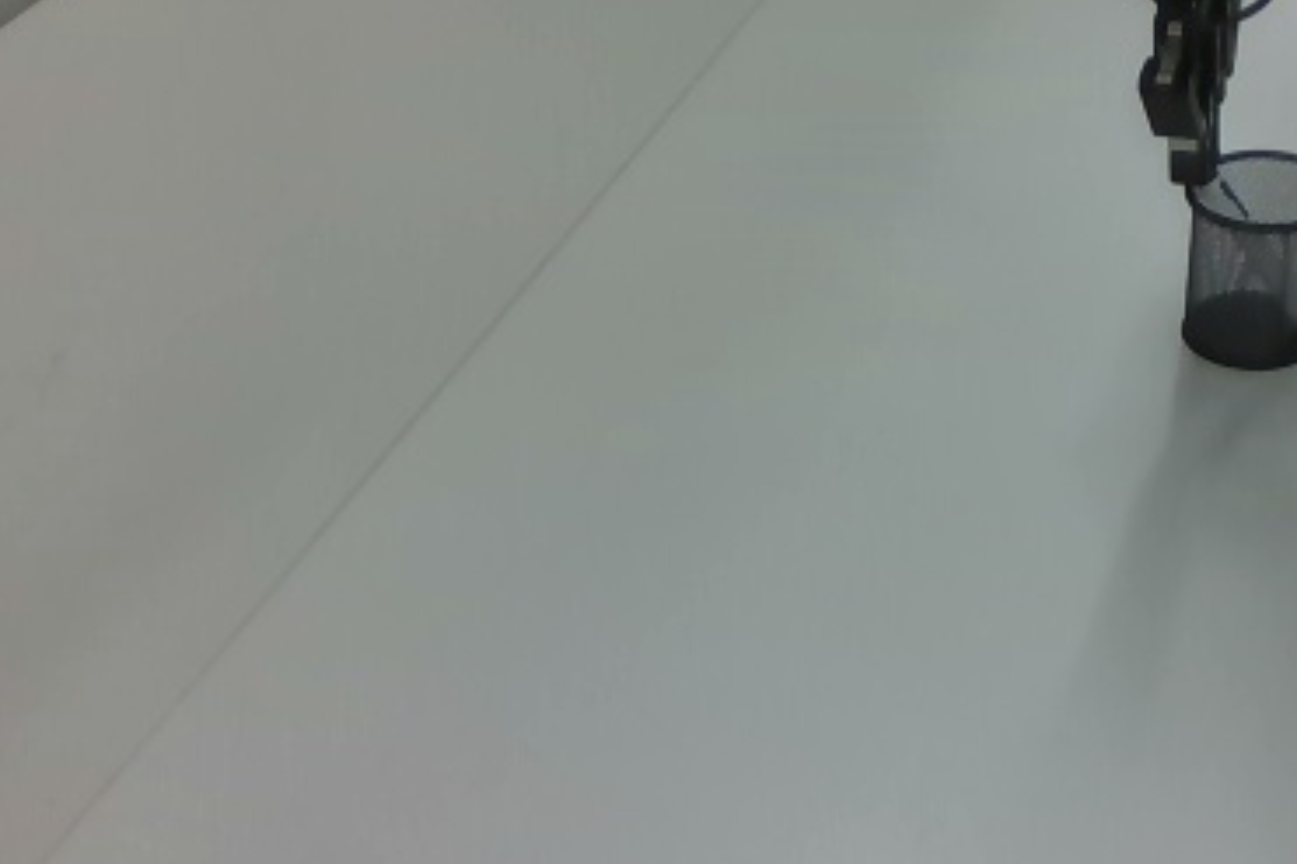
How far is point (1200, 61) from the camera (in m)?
1.150
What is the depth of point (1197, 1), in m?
1.119
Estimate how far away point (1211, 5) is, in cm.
115.2
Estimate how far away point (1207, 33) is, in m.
1.145
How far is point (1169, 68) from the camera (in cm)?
112.7
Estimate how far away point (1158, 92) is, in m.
1.130
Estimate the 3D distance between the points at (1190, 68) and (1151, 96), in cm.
3.4
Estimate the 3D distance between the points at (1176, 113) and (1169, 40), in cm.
3.9
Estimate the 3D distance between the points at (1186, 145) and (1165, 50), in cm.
8.0
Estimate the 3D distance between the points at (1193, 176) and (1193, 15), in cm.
10.8
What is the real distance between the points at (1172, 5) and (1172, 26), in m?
0.014
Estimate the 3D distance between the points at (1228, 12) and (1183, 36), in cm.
4.8
